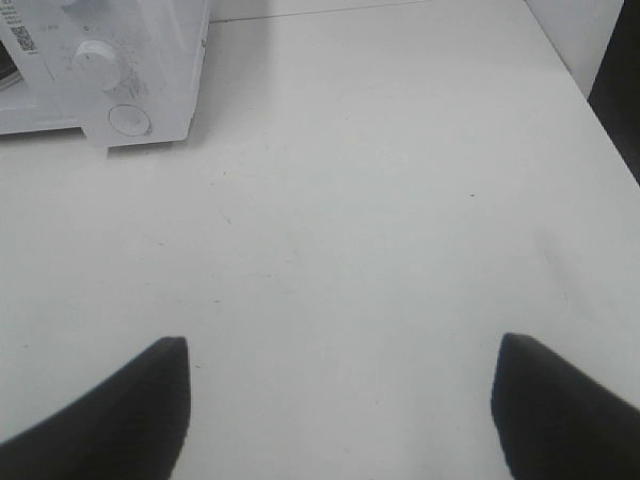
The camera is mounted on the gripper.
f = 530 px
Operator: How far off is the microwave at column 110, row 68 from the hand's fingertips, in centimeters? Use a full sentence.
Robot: From the fingertips, the distance to the microwave at column 110, row 68 comes to 40.2 centimeters.
